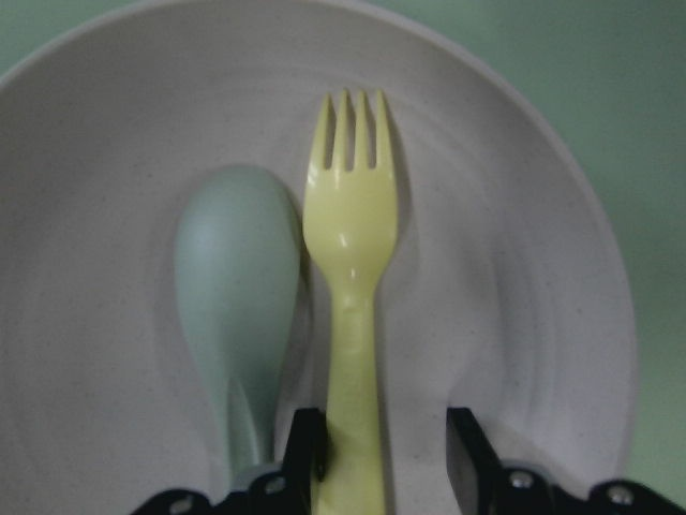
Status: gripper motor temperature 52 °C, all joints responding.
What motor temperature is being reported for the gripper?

52 °C

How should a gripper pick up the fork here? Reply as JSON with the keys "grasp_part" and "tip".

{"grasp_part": "handle", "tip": "Close gently around the handle and avoid bumping the spoon beside it."}

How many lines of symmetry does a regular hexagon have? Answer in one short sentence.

A regular hexagon has six lines of symmetry.

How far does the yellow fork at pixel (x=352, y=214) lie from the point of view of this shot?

14.3 centimetres

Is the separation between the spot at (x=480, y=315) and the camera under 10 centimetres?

No

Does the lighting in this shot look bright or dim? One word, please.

Dim

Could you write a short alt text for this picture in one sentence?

A yellow fork and a grey-green spoon lie side by side on a pale speckled plate.

